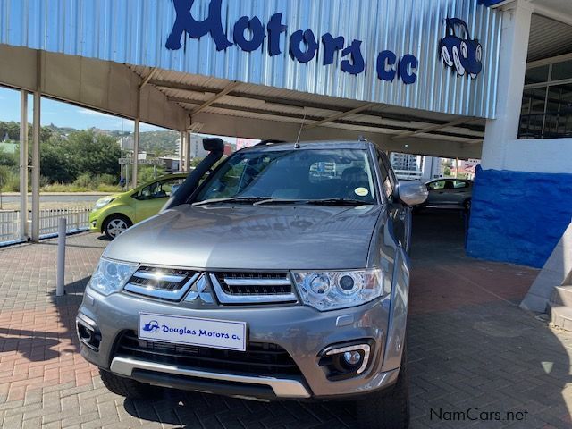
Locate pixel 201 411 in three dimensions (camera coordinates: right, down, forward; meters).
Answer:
(-0.54, 1.26, 2.84)

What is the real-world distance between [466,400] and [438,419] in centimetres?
36

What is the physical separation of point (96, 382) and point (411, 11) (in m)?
8.23

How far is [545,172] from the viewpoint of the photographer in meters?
7.82

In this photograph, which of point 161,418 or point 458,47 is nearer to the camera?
point 161,418

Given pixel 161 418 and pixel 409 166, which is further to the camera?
pixel 409 166

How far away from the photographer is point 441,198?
1856 centimetres

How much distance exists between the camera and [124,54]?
6359mm

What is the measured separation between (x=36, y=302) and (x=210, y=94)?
33.1ft

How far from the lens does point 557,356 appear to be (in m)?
3.90

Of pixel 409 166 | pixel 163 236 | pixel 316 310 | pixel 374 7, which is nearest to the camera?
pixel 316 310

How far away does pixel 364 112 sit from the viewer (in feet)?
52.3

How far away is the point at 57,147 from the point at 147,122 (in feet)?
9.50

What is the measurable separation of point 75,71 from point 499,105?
8900 mm

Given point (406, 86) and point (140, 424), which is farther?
point (406, 86)

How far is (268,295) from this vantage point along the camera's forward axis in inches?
85.3

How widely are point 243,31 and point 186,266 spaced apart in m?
5.80

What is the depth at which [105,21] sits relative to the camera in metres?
6.19

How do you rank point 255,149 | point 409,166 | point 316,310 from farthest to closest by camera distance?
point 409,166 → point 255,149 → point 316,310

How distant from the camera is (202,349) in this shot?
7.26 feet

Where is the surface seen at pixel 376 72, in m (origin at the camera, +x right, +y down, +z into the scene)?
(1.70, -2.65, 8.32)

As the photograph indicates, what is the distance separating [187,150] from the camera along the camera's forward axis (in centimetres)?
1889

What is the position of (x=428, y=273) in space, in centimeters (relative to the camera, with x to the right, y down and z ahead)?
(237, 97, 739)
